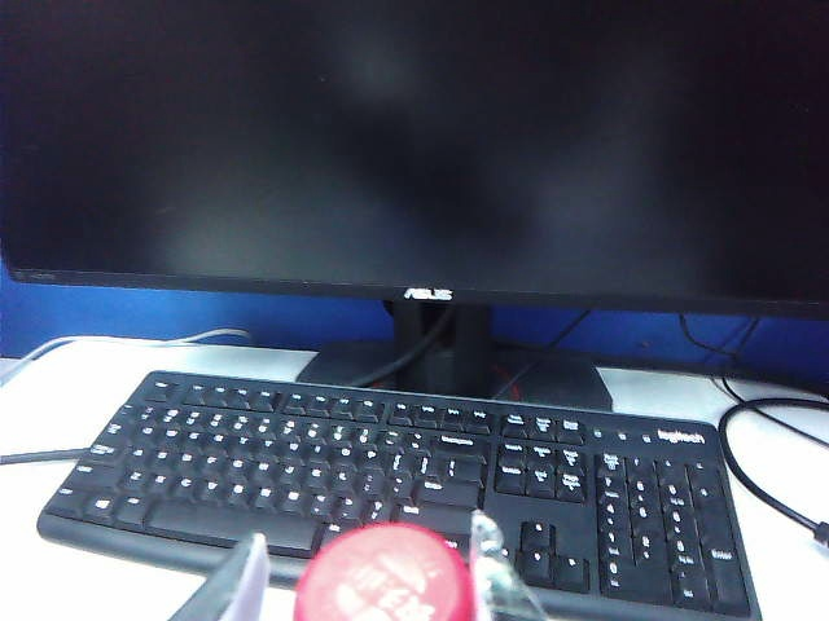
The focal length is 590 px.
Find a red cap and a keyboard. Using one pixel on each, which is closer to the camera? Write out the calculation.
Red cap: at (386, 572), depth ≈ 10.9 cm
Keyboard: at (612, 505), depth ≈ 36.6 cm
Comparison: 10.9 < 36.6
Closer: red cap
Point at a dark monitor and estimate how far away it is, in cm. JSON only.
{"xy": [588, 154], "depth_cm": 31.4}
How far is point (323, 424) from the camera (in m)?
0.430
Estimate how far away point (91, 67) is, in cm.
33.5
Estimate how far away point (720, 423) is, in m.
0.451
